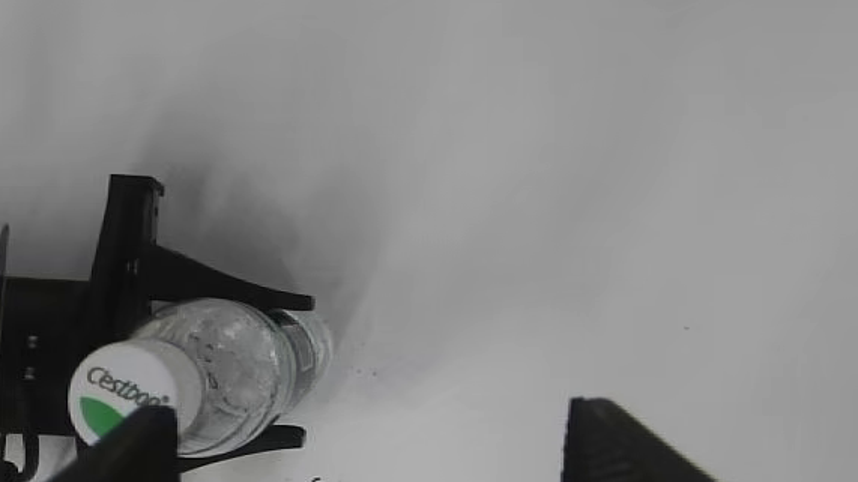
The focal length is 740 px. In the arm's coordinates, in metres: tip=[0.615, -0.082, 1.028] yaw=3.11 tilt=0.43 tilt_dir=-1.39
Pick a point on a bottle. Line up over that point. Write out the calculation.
Bottle: at (232, 367)
Where the gripper would land: (412, 351)
Offset right in the picture ≈ -0.060 m
Offset up in the picture ≈ 0.002 m
Picture right, in the arm's axes = (cos(yaw), sin(yaw)) = (cos(3.11), sin(3.11)) = (-1.000, 0.032)
Picture up, in the arm's axes = (-sin(yaw), cos(yaw)) = (-0.032, -1.000)
Move = offset right · picture right + offset up · picture up = -0.060 · (-1.000, 0.032) + 0.002 · (-0.032, -1.000) = (0.060, -0.004) m
Target = tip + move = (0.615, -0.082) + (0.060, -0.004) = (0.675, -0.086) m
Length of the move = √(0.060² + (-0.004)²) = 0.060 m
Lined up before the move (within 0.02 m)? 0.060 ≥ 0.02, so no
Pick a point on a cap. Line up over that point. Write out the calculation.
Cap: at (125, 376)
Where the gripper would land: (412, 351)
Offset right in the picture ≈ -0.074 m
Offset up in the picture ≈ 0.006 m, after correcting for the viewing angle (in raw pixels, the point is below the landing spot)
Picture right, in the arm's axes = (cos(yaw), sin(yaw)) = (cos(3.11), sin(3.11)) = (-1.000, 0.032)
Picture up, in the arm's axes = (-sin(yaw), cos(yaw)) = (-0.032, -1.000)
Move = offset right · picture right + offset up · picture up = -0.074 · (-1.000, 0.032) + 0.006 · (-0.032, -1.000) = (0.074, -0.008) m
Target = tip + move = (0.615, -0.082) + (0.074, -0.008) = (0.689, -0.090) m
Length of the move = √(0.074² + (-0.008)²) = 0.074 m
Lined up before the move (within 0.02 m)? 0.074 ≥ 0.02, so no
